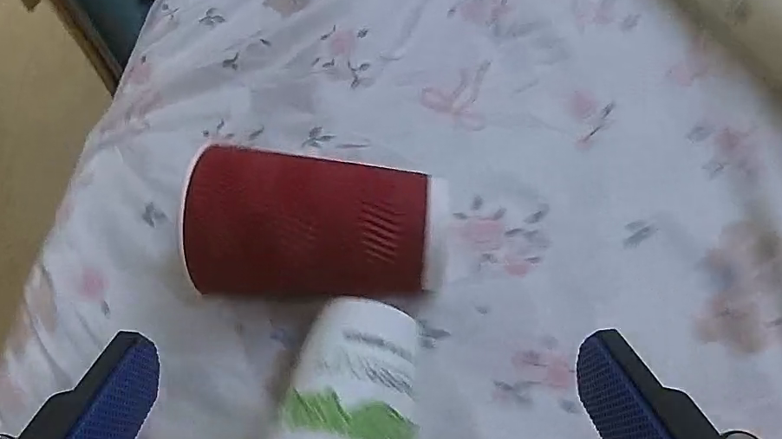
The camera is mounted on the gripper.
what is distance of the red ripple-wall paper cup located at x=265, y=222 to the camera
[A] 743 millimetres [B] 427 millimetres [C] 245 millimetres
[C] 245 millimetres
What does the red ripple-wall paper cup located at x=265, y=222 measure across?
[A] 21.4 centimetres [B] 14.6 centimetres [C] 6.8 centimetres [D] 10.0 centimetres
[C] 6.8 centimetres
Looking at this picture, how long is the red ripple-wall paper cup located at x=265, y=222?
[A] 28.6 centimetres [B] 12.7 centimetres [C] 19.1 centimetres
[B] 12.7 centimetres
